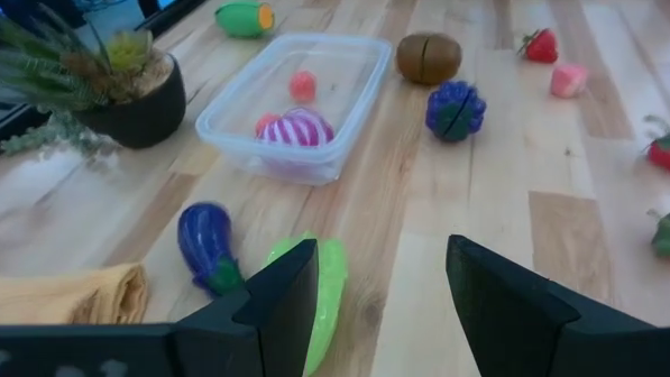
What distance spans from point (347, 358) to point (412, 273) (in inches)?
2.64

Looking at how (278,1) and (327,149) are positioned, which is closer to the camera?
(327,149)

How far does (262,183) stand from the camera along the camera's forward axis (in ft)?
1.003

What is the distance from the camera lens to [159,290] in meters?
0.246

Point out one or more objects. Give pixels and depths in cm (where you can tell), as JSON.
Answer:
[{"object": "green toy", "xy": [322, 287]}, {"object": "pink-striped toy", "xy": [296, 128], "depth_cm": 28.1}]

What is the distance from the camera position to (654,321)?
196 mm

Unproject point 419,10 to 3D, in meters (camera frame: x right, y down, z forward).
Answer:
(0.121, -0.255, 0.518)

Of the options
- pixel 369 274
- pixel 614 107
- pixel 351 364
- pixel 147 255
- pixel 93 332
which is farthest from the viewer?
pixel 614 107

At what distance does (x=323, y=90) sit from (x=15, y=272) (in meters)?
0.303

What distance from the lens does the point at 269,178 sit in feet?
1.008

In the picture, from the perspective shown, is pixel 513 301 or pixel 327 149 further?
pixel 327 149

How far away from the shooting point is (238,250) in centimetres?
26.1

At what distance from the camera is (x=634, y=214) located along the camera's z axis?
0.245 m

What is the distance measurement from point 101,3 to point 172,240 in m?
4.001

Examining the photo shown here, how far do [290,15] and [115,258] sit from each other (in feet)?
1.421

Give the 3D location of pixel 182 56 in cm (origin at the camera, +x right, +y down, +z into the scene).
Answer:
(-20.2, -17.5, 48.8)

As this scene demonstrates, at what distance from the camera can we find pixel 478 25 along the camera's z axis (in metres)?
0.468

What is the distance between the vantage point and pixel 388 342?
0.205 m
